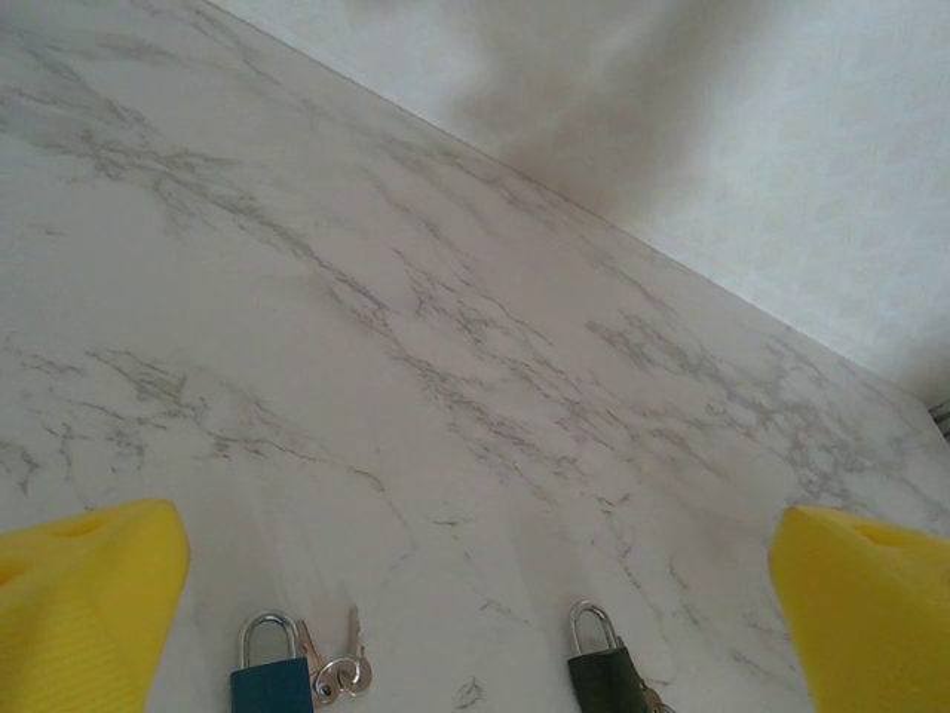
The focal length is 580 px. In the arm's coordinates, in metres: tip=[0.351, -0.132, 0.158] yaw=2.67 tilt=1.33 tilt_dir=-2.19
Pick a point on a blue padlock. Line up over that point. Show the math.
Blue padlock: at (275, 687)
Where the gripper would land: (256, 708)
Error right in the image: about 0.004 m
Error up in the image: about 0.007 m
Image right, in the arm's axes = (cos(yaw), sin(yaw)) = (cos(2.67), sin(2.67)) = (-0.891, 0.454)
Image up, in the arm's axes = (-sin(yaw), cos(yaw)) = (-0.454, -0.891)
Move = error right * image right + error up * image up = 0.004 * (-0.891, 0.454) + 0.007 * (-0.454, -0.891) = (-0.007, -0.004) m
Target = tip + move = (0.351, -0.132) + (-0.007, -0.004) = (0.344, -0.136) m
Distance to move = sqrt((-0.007)^2 + (-0.004)^2) = 0.008 m
Lined up before the move (within 0.02 m)? 0.008 < 0.02, so yes
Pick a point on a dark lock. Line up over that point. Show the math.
Dark lock: at (609, 684)
Where the gripper would land: (256, 708)
Error right in the image: about 0.143 m
Error up in the image: about 0.027 m
Image right, in the arm's axes = (cos(yaw), sin(yaw)) = (cos(2.67), sin(2.67)) = (-0.891, 0.454)
Image up, in the arm's axes = (-sin(yaw), cos(yaw)) = (-0.454, -0.891)
Move = error right * image right + error up * image up = 0.143 * (-0.891, 0.454) + 0.027 * (-0.454, -0.891) = (-0.140, 0.041) m
Target = tip + move = (0.351, -0.132) + (-0.140, 0.041) = (0.211, -0.091) m
Distance to move = sqrt((-0.140)^2 + 0.041^2) = 0.146 m
Lined up before the move (within 0.02 m)? 0.146 >= 0.02, so no
